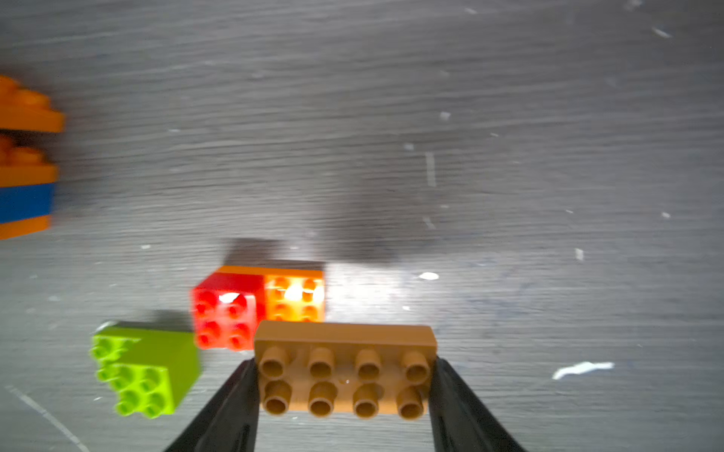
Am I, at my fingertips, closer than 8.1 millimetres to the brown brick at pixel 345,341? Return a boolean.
False
